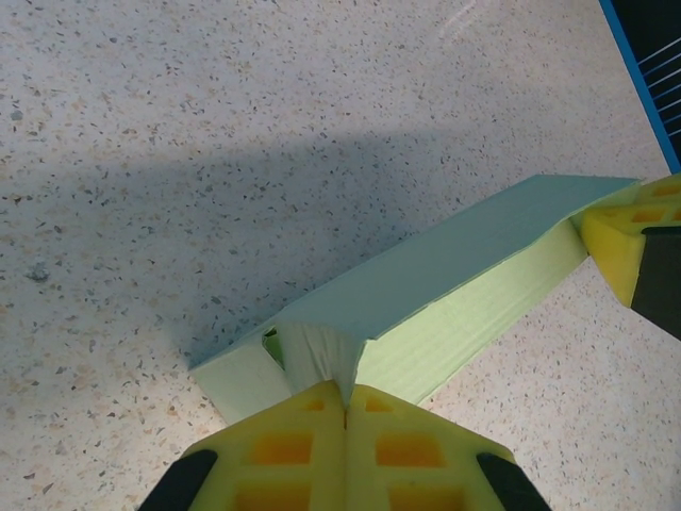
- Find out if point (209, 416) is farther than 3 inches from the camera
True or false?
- True.
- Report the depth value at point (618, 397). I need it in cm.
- Approximately 33.4 centimetres.
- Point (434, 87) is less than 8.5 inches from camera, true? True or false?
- False.
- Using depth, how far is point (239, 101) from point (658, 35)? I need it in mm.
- Approximately 616 millimetres.
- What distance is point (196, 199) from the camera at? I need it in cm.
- Approximately 20.9 centimetres.
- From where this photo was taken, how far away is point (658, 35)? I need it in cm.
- Approximately 55.4 centimetres.
